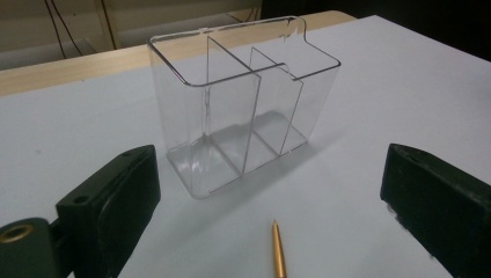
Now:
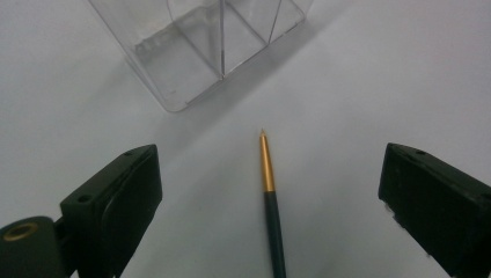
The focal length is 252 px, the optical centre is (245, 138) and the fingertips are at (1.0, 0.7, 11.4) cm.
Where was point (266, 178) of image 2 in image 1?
[278, 264]
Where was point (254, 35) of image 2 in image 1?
[268, 149]
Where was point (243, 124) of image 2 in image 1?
[257, 214]
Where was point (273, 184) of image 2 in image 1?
[285, 270]
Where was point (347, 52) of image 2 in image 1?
[343, 167]
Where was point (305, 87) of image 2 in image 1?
[310, 190]
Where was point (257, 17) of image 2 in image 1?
[271, 138]
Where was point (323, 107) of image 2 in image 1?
[328, 207]
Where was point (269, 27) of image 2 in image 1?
[280, 144]
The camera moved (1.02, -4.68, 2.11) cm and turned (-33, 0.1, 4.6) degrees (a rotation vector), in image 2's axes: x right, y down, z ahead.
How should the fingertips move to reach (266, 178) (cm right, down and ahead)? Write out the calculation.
Match in image 1: (278, 264)
Lens distortion: small
Without the rotation = (278, 264) rotated by (33, -0.1, -4.6) degrees = (278, 107)
Shift in y = 107 - 178 = -71 px
Pixels from centre = 107 - 138 = -31 px
Depth = (focal length × move down - pixels from centre × move ahead) / shift = (252 × (-4.68) - (-31) × 2.11) / (-71) = (-1179.36 - (-65.41)) / (-71) = -1113.95 / (-71) = 15.7 cm
Right of the camera = (x - centre x) × depth / focal length = (266 - 245) × 15.7 / 252 = 1.3 cm
Down from the camera = (y - centre y) × depth / focal length = (178 - 138) × 15.7 / 252 = 2.5 cm
Offset = (right, down, depth) - fingertips = (1.3, 2.5, 15.7) - (1.0, 0.7, 11.4) = (0.3, 1.8, 4.3) cm
Would the fingertips close on that exact spot? no
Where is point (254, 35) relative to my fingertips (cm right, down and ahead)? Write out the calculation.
Match in image 1: (268, 149)
Lens distortion: small
Without the rotation = (268, 149) rotated by (33, -0.1, -4.6) degrees = (266, -13)
Shift in y = -13 - 35 = -48 px
Pixels from centre = -13 - 138 = -151 px
Depth = (focal length × move down - pixels from centre × move ahead) / shift = (252 × (-4.68) - (-151) × 2.11) / (-48) = (-1179.36 - (-318.61)) / (-48) = -860.75 / (-48) = 17.9 cm
Right of the camera = (x - centre x) × depth / focal length = (254 - 245) × 17.9 / 252 = 0.6 cm
Down from the camera = (y - centre y) × depth / focal length = (35 - 138) × 17.9 / 252 = -7.3 cm
Offset = (right, down, depth) - fingertips = (0.6, -7.3, 17.9) - (1.0, 0.7, 11.4) = (-0.4, -8.0, 6.5) cm
Would the fingertips close on that exact spot? no
